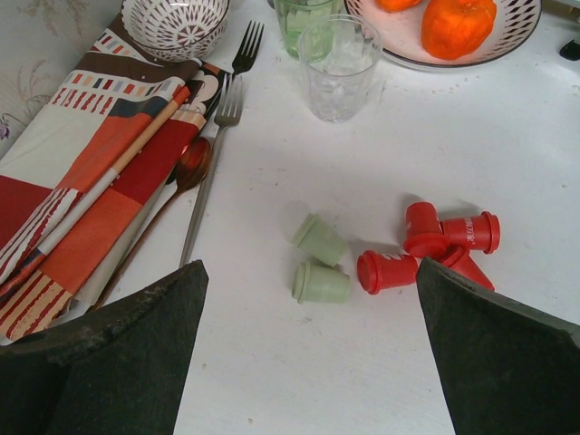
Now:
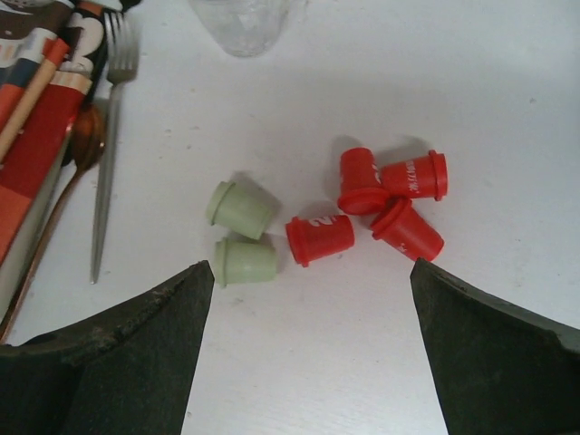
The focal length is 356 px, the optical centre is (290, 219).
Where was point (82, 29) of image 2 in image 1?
[203, 82]
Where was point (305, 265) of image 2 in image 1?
[375, 292]
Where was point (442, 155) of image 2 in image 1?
[495, 216]
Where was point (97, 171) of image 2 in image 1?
[196, 192]
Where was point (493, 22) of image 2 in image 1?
[530, 123]
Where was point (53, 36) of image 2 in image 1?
[182, 84]
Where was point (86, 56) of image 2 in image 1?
[203, 102]
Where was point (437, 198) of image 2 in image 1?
[488, 251]
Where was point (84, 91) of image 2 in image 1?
[200, 128]
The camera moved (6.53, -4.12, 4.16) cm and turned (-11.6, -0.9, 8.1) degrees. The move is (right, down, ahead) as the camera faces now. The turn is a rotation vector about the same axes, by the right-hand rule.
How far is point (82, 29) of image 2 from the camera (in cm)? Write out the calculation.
In image 1: (203, 82)
Lens distortion: small
With the camera's turn undone = (203, 82) rotated by (11.6, 0.9, -8.1) degrees = (175, 7)
Shift in x = 175 - 82 = 93 px
Pixels from centre = 175 - 290 = -115 px
Depth = (focal length · move right - pixels from centre · move ahead) / shift = (356 · 6.53 - (-115) · 4.16) / 93 = (2324.68 - (-478.4)) / 93 = 2803.08 / 93 = 30.1 cm
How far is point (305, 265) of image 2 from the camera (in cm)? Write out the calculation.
In image 1: (375, 292)
Lens distortion: small
With the camera's turn undone = (375, 292) rotated by (11.6, 0.9, -8.1) degrees = (384, 206)
Shift in x = 384 - 305 = 79 px
Pixels from centre = 384 - 290 = 94 px
Depth = (focal length · move right - pixels from centre · move ahead) / shift = (356 · 6.53 - 94 · 4.16) / 79 = (2324.68 - 391.04) / 79 = 1933.64 / 79 = 24.5 cm
